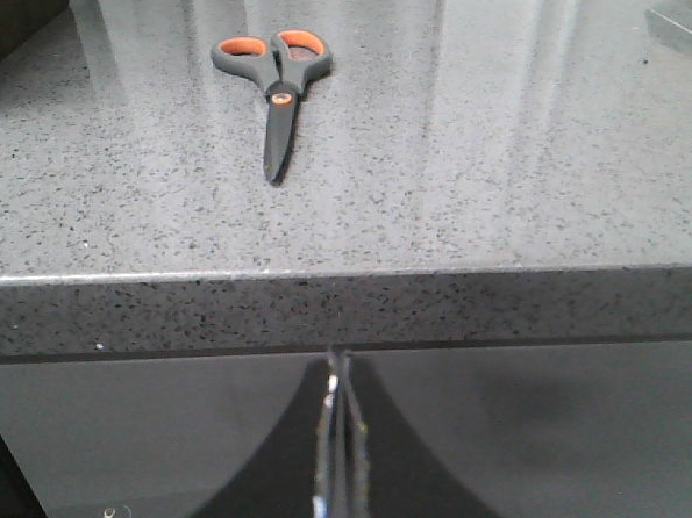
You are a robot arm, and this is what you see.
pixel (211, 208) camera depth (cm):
24.7
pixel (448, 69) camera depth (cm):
38.1
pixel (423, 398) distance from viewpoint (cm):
25.0
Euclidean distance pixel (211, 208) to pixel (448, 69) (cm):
21.3
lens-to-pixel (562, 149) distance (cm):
29.0
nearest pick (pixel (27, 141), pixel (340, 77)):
pixel (27, 141)
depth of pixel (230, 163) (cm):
27.8
